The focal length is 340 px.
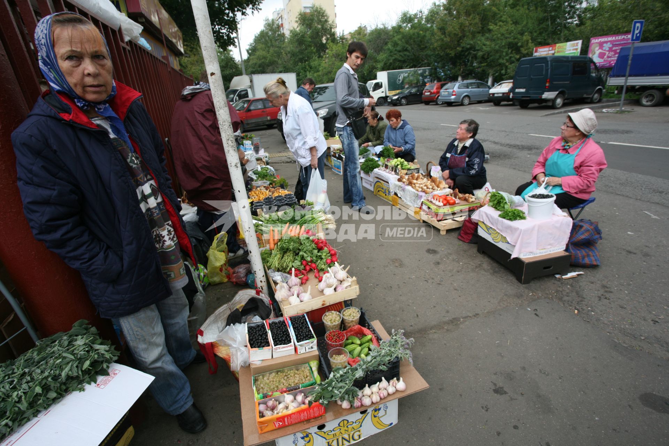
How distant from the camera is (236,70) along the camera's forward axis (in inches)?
2039

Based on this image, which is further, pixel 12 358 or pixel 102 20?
pixel 102 20

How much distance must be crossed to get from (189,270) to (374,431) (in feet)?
6.25

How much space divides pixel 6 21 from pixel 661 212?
7474mm

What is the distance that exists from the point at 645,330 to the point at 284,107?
4.56 metres

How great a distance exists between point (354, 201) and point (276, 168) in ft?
14.0

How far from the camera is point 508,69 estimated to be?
25.8 metres

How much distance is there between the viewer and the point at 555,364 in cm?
265

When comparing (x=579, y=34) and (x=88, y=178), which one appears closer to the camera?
(x=88, y=178)

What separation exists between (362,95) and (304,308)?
4.31m

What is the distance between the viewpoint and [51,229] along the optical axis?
5.24ft

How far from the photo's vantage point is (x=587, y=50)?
951 inches

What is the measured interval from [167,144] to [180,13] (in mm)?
13679

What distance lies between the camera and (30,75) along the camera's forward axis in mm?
1977

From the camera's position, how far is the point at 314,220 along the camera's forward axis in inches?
156

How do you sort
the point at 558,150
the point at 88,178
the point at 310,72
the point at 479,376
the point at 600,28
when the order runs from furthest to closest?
the point at 310,72 > the point at 600,28 > the point at 558,150 > the point at 479,376 > the point at 88,178

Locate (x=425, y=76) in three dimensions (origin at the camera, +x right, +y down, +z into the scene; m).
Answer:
(8.38, -13.51, 31.03)

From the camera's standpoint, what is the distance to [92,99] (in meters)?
1.74

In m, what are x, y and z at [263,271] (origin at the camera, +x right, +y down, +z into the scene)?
(-0.66, 0.45, 3.15)

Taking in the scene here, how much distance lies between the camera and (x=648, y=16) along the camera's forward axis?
19.3 metres

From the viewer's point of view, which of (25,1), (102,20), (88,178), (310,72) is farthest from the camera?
(310,72)

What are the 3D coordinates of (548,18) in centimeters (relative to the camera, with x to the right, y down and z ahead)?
(1730, -1651, 2720)

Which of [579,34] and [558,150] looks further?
[579,34]
